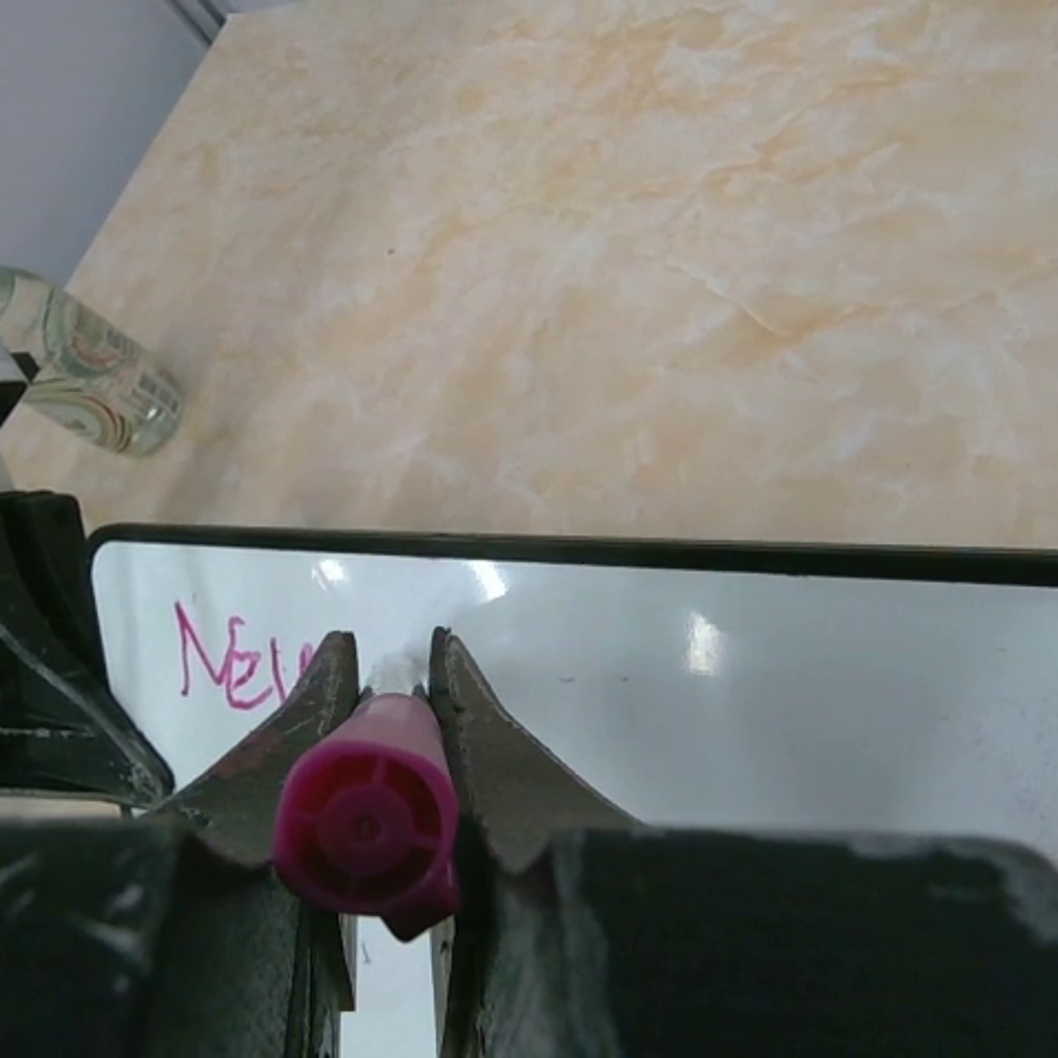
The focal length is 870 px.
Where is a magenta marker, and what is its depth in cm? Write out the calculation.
Pixel: (368, 808)
Edge pixels: (282, 800), (455, 796)
Size in pixels = √((455 − 282)² + (800 − 796)²) = 173 px
Actual size ≈ 1.4 cm
Distance from the camera = focal length × actual size ÷ size in pixels = 870 × 1.4 ÷ 173 = 7.0 cm
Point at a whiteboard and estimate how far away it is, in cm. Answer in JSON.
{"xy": [722, 698], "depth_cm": 17.6}
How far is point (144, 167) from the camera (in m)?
0.709
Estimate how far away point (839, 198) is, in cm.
35.8
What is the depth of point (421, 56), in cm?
56.2
